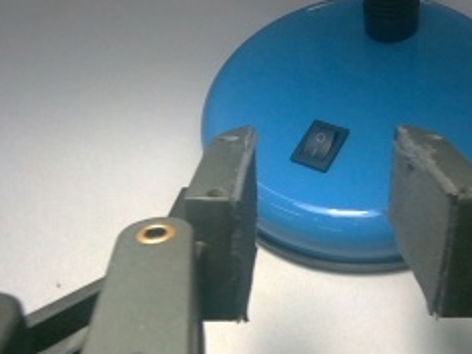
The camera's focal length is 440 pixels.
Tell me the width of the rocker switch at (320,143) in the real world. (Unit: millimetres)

16 mm

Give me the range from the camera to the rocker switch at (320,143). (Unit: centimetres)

16.8 cm

